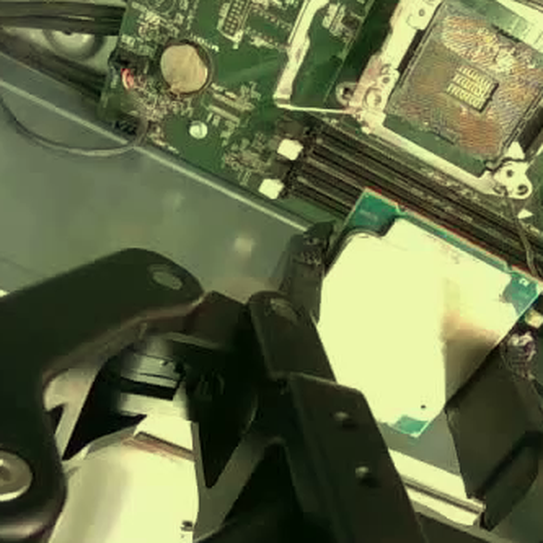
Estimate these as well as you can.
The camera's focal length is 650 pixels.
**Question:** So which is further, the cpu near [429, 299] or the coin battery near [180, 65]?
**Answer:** the coin battery

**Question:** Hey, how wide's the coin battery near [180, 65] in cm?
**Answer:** approximately 2.0 cm

